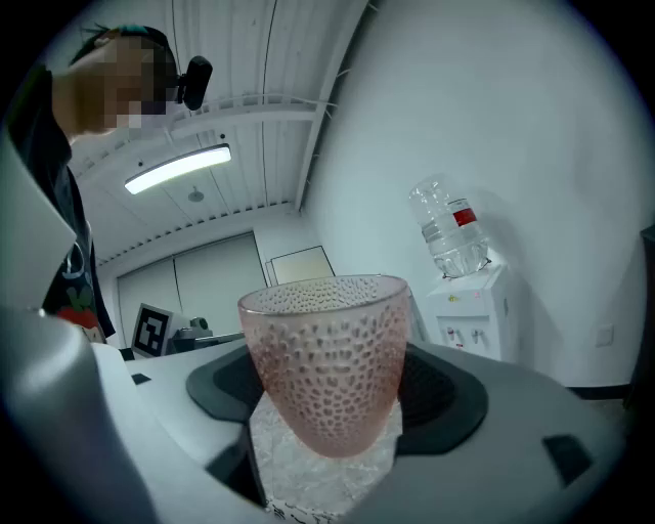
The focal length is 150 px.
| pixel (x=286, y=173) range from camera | 220.1cm |
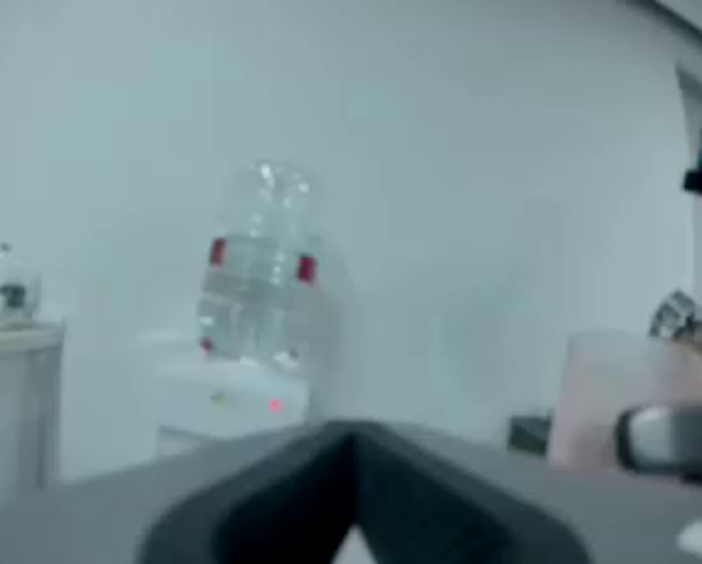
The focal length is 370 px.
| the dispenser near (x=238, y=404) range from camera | 68.7cm |
